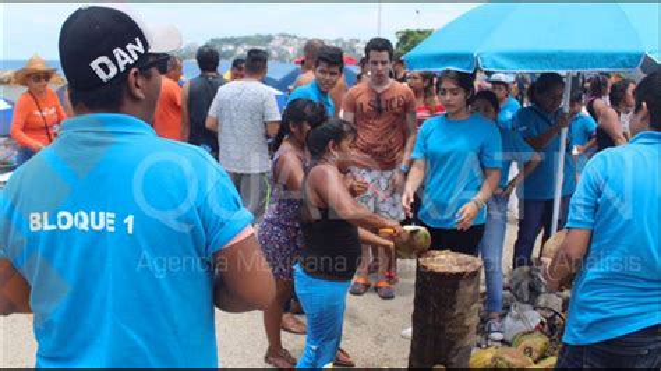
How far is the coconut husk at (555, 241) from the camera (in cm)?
322.4
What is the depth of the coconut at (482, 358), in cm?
318.9
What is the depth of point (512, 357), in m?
3.115
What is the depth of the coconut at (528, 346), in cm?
336.9
